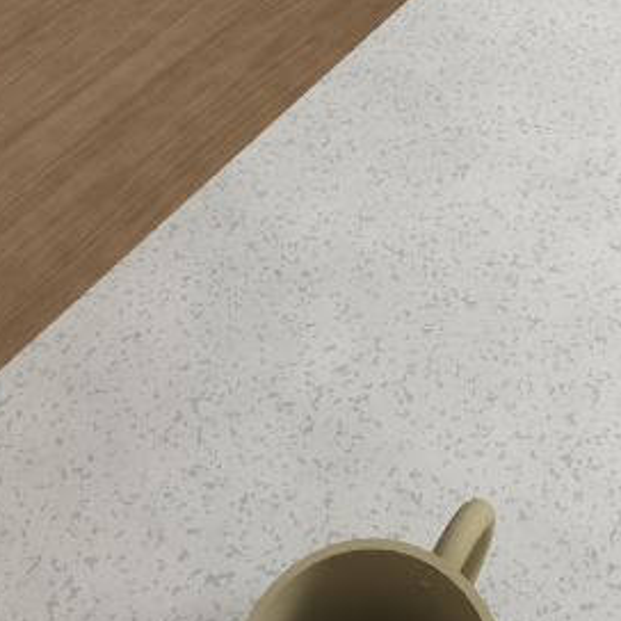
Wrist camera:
line length the spot at x=49, y=288 to the spot at x=85, y=432 (millimetres): 1161
d_depth(the spot at x=179, y=192, the spot at x=85, y=432) (millimetres): 1205
the spot at x=313, y=450 depth (millimetres): 367
the spot at x=30, y=574/the spot at x=49, y=288 closer to camera: spot at x=30, y=574
the spot at x=418, y=144 z distance from camera (millimetres): 470
camera range to the spot at x=377, y=44 (millimetres): 526
spatial distance the spot at x=377, y=44 to the spot at x=30, y=574 (millimetres): 368
the spot at x=179, y=192–the spot at x=418, y=144 distance (millimetres): 1170
